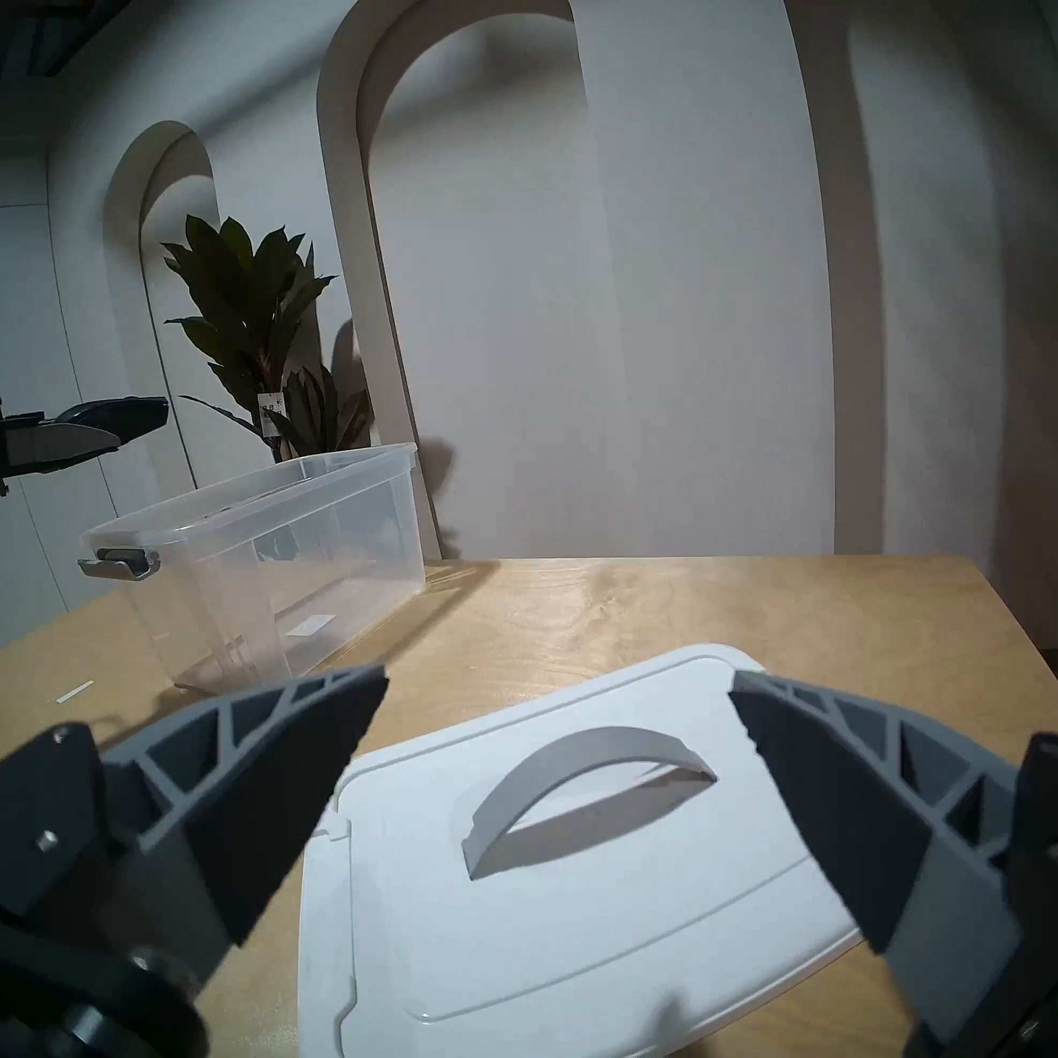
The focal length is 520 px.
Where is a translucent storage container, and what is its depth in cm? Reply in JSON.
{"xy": [248, 575], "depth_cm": 37.5}
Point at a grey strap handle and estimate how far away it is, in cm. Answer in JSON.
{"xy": [585, 751], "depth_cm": 22.8}
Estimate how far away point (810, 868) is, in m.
0.192
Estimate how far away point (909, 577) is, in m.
0.427
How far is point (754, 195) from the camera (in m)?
1.085
